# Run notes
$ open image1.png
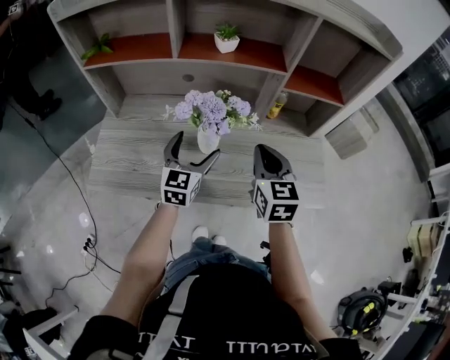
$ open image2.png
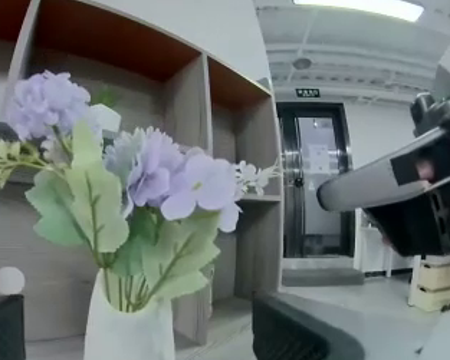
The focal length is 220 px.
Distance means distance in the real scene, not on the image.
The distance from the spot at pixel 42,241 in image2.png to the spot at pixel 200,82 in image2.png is 0.403 m.
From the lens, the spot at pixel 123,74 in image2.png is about 0.402 m away.
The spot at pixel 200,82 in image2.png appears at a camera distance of 0.401 m.
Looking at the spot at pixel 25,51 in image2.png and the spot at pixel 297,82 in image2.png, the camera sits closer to the spot at pixel 25,51 in image2.png.
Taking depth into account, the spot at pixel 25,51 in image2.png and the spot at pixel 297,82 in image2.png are 3.335 m apart.
